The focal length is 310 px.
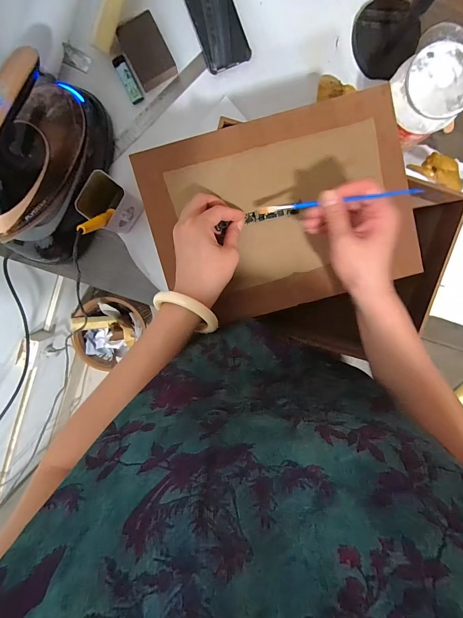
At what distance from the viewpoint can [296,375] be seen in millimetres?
316

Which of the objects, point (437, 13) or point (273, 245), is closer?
point (273, 245)

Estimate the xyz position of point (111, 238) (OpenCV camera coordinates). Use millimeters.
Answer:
(-231, -135, 588)

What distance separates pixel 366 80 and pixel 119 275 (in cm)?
59.2

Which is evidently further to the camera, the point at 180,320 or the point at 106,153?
the point at 106,153

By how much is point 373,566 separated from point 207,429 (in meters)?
0.11

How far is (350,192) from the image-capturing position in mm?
315

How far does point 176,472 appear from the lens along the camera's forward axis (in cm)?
18.1

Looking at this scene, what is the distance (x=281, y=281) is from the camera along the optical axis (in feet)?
1.35

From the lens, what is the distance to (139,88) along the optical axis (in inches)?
21.82

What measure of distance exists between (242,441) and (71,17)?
0.72 metres

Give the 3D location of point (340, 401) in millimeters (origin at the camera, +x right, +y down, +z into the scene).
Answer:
(90, 77, 255)

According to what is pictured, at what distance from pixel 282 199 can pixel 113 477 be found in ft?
1.14

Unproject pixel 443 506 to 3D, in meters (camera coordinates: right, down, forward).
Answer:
(0.117, 0.109, 0.169)

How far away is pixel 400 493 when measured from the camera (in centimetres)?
17.2

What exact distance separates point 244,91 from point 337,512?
63.8 centimetres

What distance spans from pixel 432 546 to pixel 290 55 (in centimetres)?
70.1

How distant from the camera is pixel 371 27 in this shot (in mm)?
547

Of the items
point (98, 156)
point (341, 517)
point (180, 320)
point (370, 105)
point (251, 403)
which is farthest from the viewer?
point (98, 156)

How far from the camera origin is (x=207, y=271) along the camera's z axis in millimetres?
339

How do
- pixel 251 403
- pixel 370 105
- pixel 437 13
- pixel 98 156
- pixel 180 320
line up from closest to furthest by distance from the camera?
pixel 251 403
pixel 180 320
pixel 370 105
pixel 98 156
pixel 437 13

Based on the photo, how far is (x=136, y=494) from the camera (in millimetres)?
173

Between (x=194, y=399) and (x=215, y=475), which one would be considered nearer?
(x=215, y=475)
